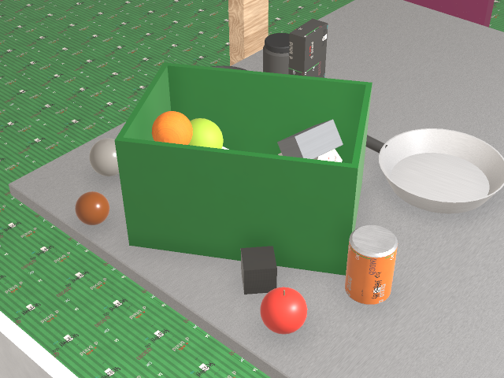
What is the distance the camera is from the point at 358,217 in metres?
1.376

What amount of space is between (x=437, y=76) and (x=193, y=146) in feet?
2.734

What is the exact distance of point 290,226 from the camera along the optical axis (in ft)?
3.998

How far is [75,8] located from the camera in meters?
3.910

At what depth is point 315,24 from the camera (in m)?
1.592

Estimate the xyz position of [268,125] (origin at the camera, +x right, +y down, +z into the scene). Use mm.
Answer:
(31, -118, 1411)

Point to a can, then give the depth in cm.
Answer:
(370, 264), 114.8 cm

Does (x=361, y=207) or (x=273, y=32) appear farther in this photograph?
(x=273, y=32)

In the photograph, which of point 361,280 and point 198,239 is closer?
point 361,280

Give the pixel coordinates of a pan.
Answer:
(440,168)

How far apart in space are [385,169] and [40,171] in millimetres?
673

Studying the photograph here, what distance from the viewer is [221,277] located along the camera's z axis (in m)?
1.256

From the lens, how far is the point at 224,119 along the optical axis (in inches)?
56.05

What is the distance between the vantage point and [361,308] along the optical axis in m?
1.199

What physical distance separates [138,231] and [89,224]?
10.5 centimetres

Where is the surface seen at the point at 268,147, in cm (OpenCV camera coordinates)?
(3.1, -7.9, 144.2)

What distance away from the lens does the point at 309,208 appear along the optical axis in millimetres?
1188

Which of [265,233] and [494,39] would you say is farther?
[494,39]

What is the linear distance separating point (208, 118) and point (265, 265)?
35.8cm
